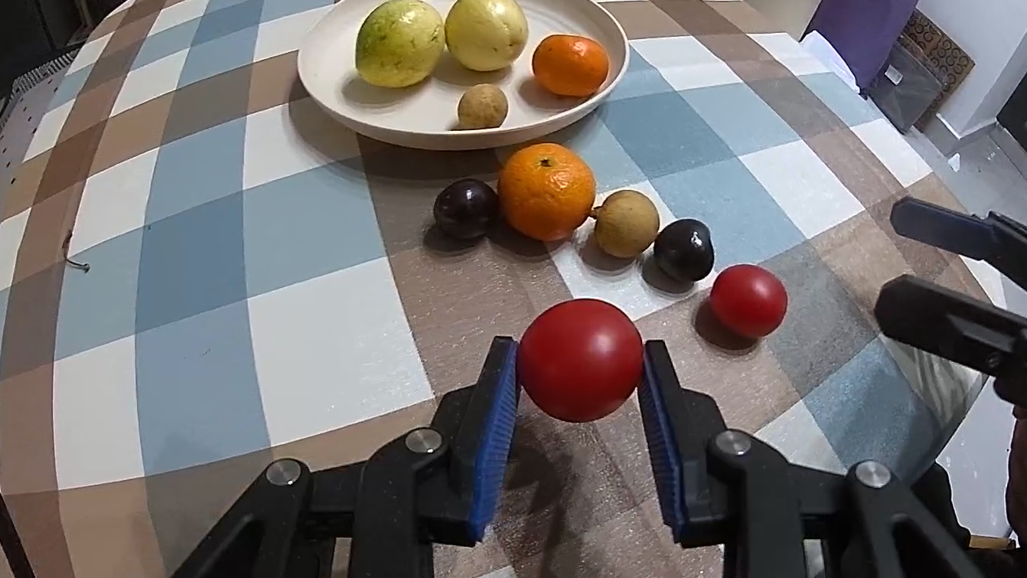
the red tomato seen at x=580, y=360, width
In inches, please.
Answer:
I'd put it at 1.2 inches.
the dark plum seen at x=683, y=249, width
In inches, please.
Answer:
I'd put it at 1.0 inches.
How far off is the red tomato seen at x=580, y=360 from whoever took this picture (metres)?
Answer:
Its depth is about 0.103 metres.
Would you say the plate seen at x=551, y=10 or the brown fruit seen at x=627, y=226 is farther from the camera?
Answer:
The plate lies farther out.
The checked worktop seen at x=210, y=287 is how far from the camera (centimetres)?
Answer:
About 15.6 centimetres.
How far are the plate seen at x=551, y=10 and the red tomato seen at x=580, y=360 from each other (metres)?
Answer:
Roughly 0.281 metres in a straight line.
